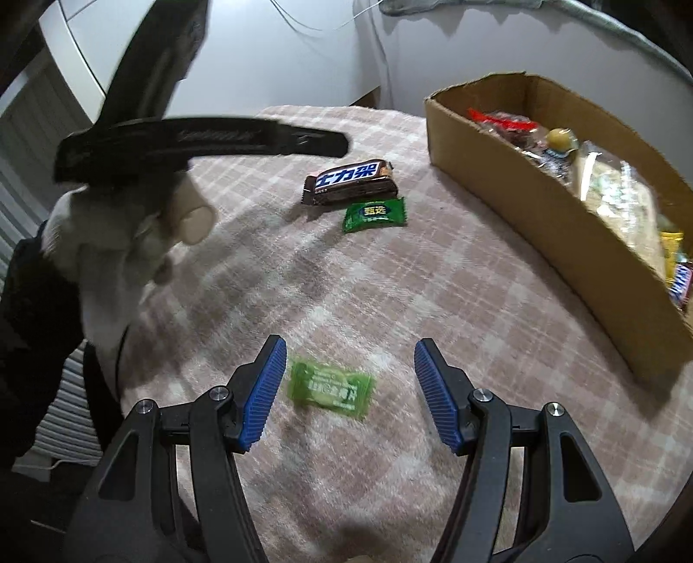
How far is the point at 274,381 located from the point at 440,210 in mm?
159

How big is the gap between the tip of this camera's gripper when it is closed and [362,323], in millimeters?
29

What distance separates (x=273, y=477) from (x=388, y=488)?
0.211 ft

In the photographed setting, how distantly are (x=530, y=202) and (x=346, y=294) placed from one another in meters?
0.129

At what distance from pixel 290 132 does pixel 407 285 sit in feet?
0.372

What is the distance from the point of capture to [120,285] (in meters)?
0.125

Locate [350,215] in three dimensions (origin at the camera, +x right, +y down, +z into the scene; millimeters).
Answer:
(2, -44, 199)

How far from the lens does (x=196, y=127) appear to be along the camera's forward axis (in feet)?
0.284

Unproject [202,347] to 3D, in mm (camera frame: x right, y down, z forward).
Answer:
(-106, 54, 170)

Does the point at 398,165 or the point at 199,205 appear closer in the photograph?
the point at 199,205

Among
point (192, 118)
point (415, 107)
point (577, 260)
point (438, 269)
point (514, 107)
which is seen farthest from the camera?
point (415, 107)

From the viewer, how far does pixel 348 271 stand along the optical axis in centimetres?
17.8

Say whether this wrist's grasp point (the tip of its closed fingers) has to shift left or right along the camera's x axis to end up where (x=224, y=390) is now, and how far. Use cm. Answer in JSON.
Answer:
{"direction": "left", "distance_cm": 4.2}

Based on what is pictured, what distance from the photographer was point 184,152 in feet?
0.291

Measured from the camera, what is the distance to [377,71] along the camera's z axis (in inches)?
23.78

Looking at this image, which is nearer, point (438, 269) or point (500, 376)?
point (500, 376)

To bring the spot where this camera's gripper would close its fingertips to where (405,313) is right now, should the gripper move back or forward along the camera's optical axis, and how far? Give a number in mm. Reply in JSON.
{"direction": "forward", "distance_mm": 24}

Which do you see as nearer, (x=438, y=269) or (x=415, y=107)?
(x=438, y=269)

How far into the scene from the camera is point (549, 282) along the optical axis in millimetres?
136

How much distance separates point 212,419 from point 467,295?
0.143 meters

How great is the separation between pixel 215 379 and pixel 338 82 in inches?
26.14

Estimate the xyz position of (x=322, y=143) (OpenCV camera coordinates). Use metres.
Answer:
(-0.016, -0.080, 0.150)

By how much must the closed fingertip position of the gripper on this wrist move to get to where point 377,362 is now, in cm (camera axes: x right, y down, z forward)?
(1.5, 1.2, 1.2)

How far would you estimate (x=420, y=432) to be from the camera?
11.4cm

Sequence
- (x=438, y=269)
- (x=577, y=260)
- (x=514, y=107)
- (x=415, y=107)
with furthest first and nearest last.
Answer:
(x=415, y=107) → (x=514, y=107) → (x=438, y=269) → (x=577, y=260)

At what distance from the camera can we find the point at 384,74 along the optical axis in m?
0.606

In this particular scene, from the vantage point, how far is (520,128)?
14.5cm
